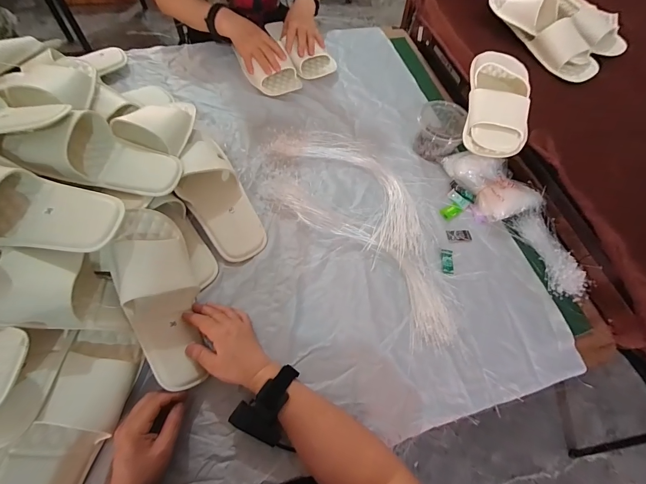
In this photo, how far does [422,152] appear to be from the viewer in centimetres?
69.1

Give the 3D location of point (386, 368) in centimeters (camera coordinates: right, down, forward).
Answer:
(9.9, 19.7, 49.6)

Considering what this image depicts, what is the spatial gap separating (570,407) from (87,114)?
1.608 m

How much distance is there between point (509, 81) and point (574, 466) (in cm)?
121.7

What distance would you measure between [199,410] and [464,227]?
0.555 metres

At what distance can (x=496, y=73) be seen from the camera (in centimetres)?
67.3

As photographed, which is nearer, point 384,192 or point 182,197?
point 182,197

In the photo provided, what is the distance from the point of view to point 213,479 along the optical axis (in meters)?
0.425

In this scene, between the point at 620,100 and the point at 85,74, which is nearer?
the point at 85,74

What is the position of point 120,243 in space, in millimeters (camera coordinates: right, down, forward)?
(-284, 3, 447)

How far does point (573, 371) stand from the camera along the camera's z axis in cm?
52.3

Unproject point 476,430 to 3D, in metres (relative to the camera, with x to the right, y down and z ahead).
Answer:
(0.507, 0.624, 1.055)

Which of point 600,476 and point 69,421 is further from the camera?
point 600,476

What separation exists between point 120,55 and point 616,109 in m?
1.142

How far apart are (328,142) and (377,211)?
191 mm

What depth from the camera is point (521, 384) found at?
0.505 metres

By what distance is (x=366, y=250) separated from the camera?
0.579m

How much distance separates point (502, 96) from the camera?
625 millimetres

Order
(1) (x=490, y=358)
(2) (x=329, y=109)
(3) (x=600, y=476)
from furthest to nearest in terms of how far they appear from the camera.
(3) (x=600, y=476) > (2) (x=329, y=109) > (1) (x=490, y=358)

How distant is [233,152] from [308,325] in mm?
388

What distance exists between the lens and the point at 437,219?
0.628 m

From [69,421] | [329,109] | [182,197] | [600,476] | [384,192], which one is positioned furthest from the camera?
[600,476]

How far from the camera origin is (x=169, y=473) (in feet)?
1.399
